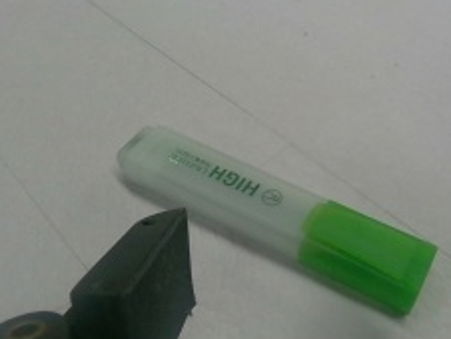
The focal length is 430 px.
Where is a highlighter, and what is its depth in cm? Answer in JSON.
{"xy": [270, 214], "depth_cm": 14.6}
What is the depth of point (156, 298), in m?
0.079
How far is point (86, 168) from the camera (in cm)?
17.6
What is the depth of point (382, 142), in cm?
18.5
